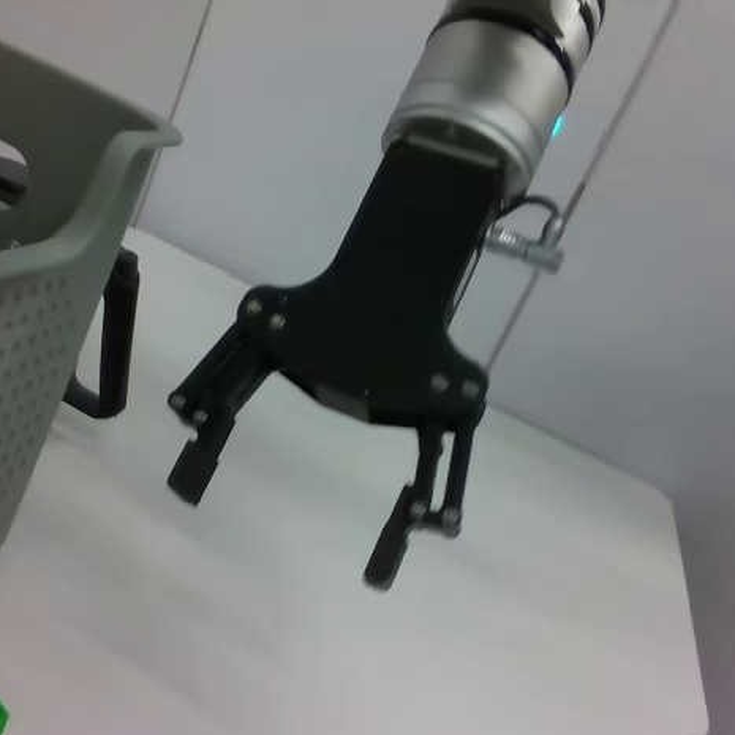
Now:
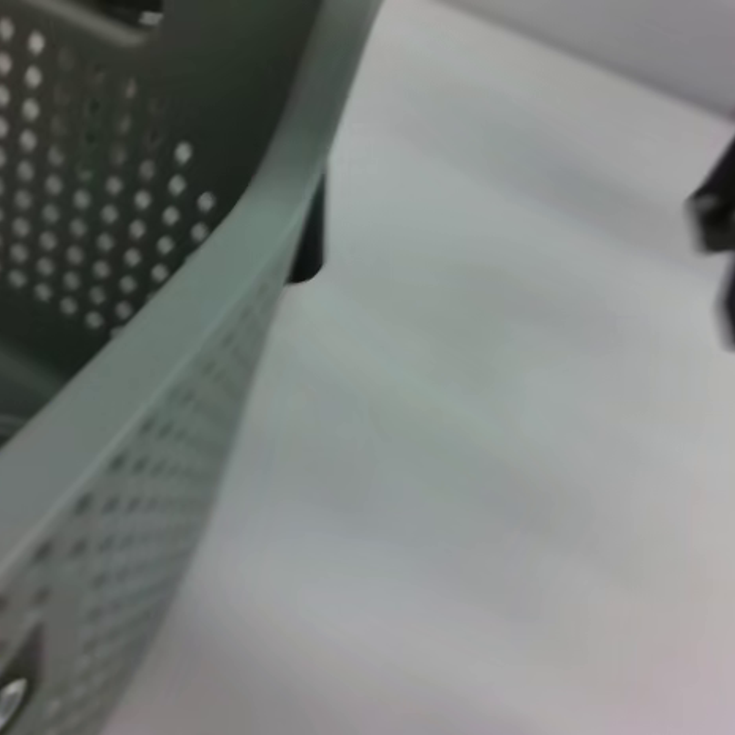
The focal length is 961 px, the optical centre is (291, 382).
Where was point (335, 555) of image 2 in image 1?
[97, 585]
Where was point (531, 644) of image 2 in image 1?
[235, 656]
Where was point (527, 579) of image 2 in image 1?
[241, 621]
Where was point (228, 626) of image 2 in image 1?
[6, 609]
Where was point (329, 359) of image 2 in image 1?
[119, 477]
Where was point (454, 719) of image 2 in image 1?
[165, 685]
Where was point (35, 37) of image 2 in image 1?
out of view
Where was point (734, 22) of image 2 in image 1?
[468, 326]
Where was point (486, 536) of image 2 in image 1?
[216, 593]
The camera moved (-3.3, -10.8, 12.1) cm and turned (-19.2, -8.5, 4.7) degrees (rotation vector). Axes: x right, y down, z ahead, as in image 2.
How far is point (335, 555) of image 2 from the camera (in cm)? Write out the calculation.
Same point in image 1: (97, 585)
Lens distortion: small
Without the rotation = (97, 585) rotated by (19.2, 8.5, -4.7) degrees = (249, 267)
Shift in y = 267 - 555 = -288 px
Pixels from centre = 267 - 382 = -115 px
Depth = (focal length * move down - pixels from centre * move ahead) / shift = (961 * (-10.8) - (-115) * 12.1) / (-288) = (-10378.8 - (-1391.5)) / (-288) = -8987.3 / (-288) = 31.2 cm
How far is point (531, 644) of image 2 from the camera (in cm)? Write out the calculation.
Same point in image 1: (235, 656)
Lens distortion: small
Without the rotation = (235, 656) rotated by (19.2, 8.5, -4.7) degrees = (387, 325)
Shift in y = 325 - 644 = -319 px
Pixels from centre = 325 - 382 = -57 px
Depth = (focal length * move down - pixels from centre * move ahead) / shift = (961 * (-10.8) - (-57) * 12.1) / (-319) = (-10378.8 - (-689.7)) / (-319) = -9689.1 / (-319) = 30.4 cm
